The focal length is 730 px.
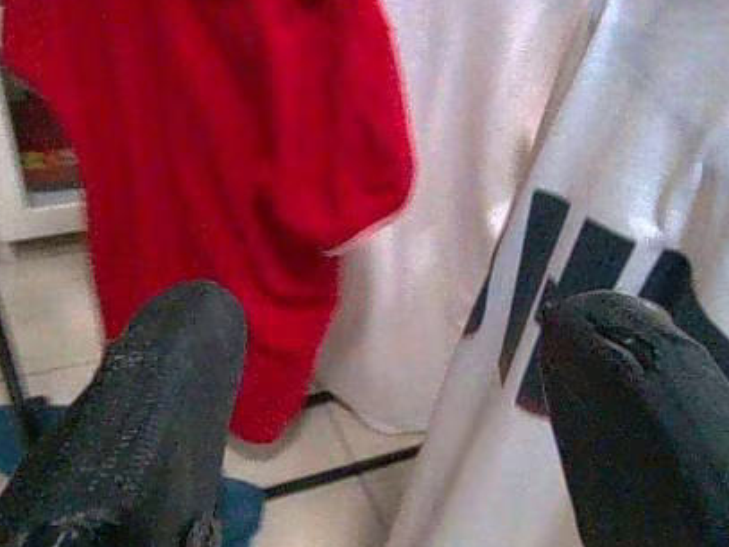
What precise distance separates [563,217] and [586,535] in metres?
0.352

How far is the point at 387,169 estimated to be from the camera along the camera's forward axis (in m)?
0.634

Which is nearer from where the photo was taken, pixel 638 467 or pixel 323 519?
pixel 638 467

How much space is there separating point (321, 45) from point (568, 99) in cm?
24.4

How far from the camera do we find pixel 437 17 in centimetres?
74.3

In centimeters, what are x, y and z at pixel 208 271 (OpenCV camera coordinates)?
(-16.5, -0.2, 76.4)

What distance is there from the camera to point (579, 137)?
1.331ft

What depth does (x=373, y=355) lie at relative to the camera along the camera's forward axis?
1051 millimetres

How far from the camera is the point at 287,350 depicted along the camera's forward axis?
2.640ft

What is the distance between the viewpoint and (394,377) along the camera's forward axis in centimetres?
105.2

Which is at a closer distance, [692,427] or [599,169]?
[692,427]

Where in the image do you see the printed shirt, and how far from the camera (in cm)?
(719,160), 33.4 cm

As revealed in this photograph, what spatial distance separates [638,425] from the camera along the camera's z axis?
7.4cm

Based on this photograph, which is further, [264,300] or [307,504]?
[307,504]

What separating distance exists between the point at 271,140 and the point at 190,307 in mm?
571

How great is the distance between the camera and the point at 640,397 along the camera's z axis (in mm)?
74

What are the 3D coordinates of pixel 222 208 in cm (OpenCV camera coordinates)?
(-13.9, -6.3, 71.0)

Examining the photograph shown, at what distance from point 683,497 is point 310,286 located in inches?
27.37
